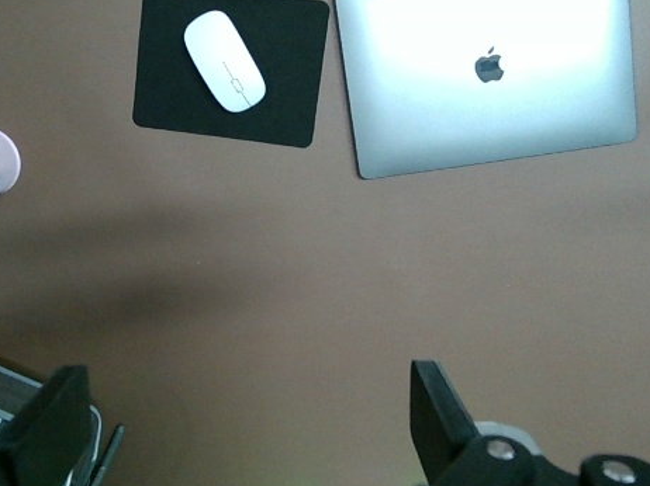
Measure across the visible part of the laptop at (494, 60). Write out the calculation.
True size ≈ 30.1 cm
Edges: (347, 82), (629, 41)
Size in pixels = √((629 - 347)² + (82 - 41)²) = 285 px
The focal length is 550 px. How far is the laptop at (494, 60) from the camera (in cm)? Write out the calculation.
Distance = focal length × true size / size in pixels = 550 × 30.1 / 285 = 58.1 cm
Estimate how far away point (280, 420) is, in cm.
67.0
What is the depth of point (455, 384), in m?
0.649
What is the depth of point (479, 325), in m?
0.636
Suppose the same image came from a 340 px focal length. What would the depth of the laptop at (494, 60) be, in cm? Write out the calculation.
Distance = focal length × true size / size in pixels = 340 × 30.1 / 285 = 35.9 cm
